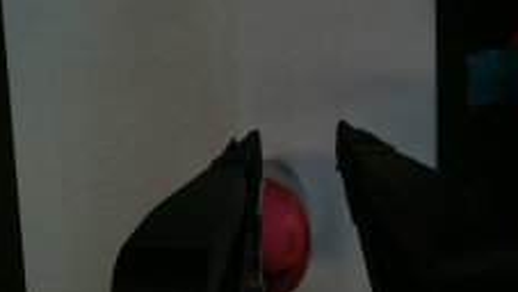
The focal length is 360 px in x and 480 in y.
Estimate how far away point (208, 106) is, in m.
0.20
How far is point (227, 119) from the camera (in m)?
0.20
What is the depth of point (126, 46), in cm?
20.4
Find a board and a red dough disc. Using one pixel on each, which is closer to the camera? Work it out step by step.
Board: pixel (195, 19), depth: about 20.0 cm
Red dough disc: pixel (284, 238), depth: about 17.3 cm
Compare the depths: 17.3 < 20.0
Closer to the camera: red dough disc
